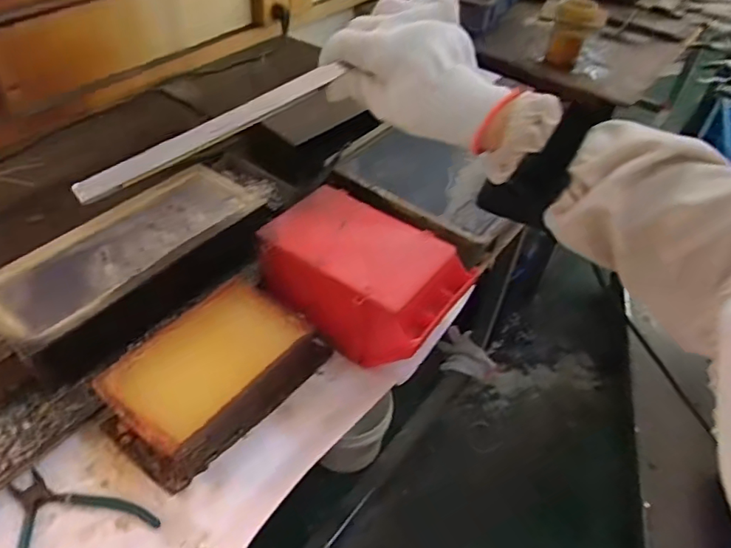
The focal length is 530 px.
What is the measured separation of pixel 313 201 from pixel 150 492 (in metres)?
0.383

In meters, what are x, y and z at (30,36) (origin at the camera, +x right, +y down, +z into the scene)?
(-0.589, -0.417, 0.941)

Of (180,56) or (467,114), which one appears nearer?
(467,114)

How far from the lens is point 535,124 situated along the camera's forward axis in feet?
1.181

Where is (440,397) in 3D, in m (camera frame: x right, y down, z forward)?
(0.212, 0.350, 1.513)

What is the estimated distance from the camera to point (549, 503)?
1341mm

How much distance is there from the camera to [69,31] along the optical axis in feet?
3.244

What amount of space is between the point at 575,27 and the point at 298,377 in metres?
1.243

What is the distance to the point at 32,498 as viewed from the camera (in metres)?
0.520

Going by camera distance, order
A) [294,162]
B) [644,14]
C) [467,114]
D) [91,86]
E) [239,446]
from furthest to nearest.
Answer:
[644,14]
[91,86]
[294,162]
[239,446]
[467,114]

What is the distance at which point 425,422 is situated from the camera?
1.454 meters

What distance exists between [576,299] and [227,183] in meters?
1.346

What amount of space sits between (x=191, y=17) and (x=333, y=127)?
1.911 ft

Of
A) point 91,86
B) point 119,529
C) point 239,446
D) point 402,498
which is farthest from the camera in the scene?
point 402,498

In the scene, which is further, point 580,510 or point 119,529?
point 580,510

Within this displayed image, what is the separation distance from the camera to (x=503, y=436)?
5.280 ft

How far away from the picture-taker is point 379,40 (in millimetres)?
380

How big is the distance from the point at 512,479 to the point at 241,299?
41.88 inches

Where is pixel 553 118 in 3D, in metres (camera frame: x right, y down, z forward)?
(0.126, -0.104, 0.359)

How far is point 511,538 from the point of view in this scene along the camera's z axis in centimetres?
134.9

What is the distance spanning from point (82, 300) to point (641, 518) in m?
1.291

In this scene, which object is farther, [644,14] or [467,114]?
[644,14]

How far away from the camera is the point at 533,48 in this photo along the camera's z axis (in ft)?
5.234
